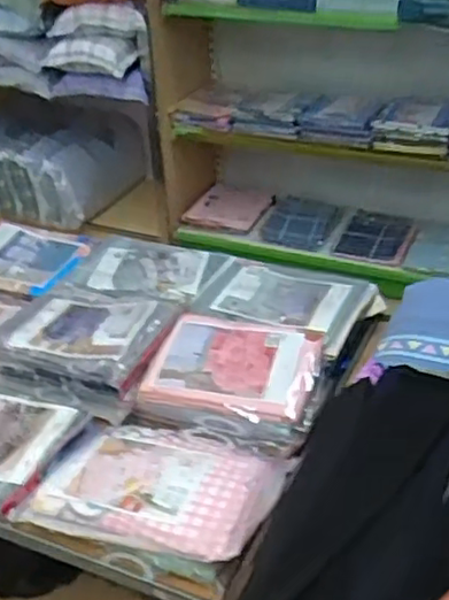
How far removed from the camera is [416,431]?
3.670 ft

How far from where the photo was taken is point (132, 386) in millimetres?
1422

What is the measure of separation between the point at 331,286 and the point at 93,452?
26.50 inches

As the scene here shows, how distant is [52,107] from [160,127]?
409mm

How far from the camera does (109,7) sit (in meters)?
2.42

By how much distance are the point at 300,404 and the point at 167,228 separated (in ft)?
5.34

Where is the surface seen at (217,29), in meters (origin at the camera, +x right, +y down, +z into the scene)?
(-0.023, -0.943, 2.668)

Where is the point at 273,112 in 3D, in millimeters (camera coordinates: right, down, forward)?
(174, -650, 2620)

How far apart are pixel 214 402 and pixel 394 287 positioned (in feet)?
4.52

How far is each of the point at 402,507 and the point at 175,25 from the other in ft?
6.64

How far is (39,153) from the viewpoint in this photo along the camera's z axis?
283.7 centimetres

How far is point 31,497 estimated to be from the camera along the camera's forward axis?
1237 mm

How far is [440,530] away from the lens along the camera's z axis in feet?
3.23

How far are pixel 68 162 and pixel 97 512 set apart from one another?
6.304ft

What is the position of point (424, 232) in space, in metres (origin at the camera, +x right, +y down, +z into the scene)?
(0.777, -0.256, 2.856)

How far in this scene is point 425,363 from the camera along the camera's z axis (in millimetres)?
1451

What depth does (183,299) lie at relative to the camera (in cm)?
166.3

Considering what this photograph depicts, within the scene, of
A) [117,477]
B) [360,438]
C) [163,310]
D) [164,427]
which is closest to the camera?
[360,438]

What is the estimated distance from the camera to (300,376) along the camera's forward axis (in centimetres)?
140.4

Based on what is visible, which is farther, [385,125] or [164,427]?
[385,125]

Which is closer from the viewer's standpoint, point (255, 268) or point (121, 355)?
point (121, 355)

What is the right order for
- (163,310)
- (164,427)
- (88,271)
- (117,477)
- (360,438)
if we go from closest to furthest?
1. (360,438)
2. (117,477)
3. (164,427)
4. (163,310)
5. (88,271)

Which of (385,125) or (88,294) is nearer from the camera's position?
(88,294)
